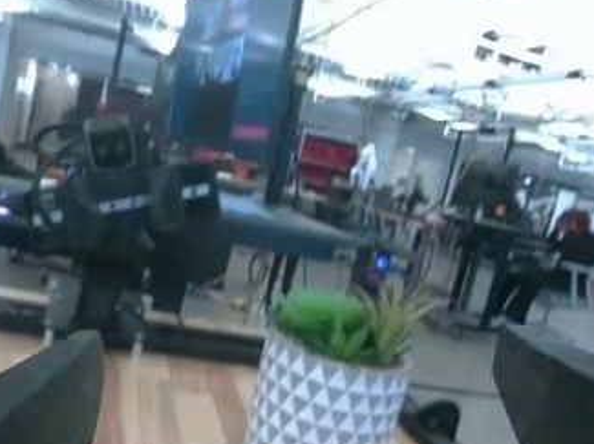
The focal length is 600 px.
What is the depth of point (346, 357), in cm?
49.4
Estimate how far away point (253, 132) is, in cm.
117.0
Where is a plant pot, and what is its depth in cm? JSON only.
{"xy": [326, 402], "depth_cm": 47.8}
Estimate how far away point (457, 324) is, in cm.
485.0
